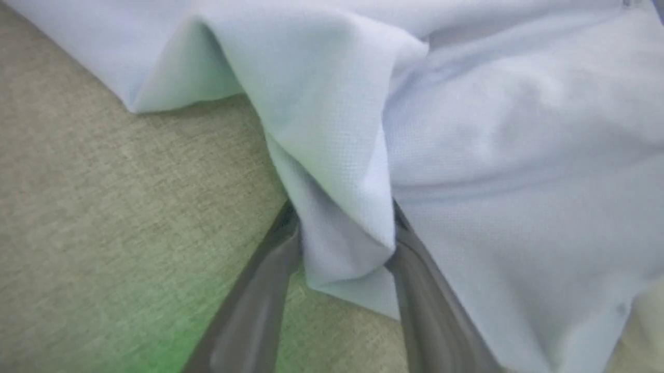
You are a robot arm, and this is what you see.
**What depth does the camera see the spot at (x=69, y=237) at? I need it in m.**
about 0.067 m

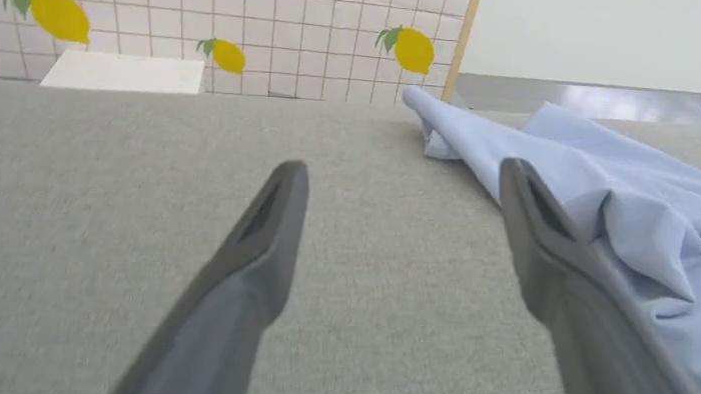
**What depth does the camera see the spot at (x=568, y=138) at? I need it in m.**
about 0.383 m

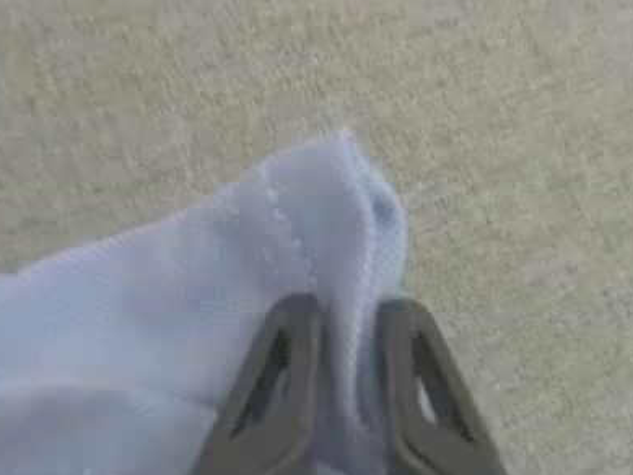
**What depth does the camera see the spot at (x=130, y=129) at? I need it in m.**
about 0.128 m

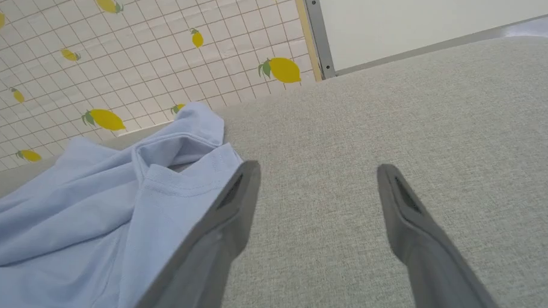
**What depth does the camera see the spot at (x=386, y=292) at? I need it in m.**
about 0.147 m

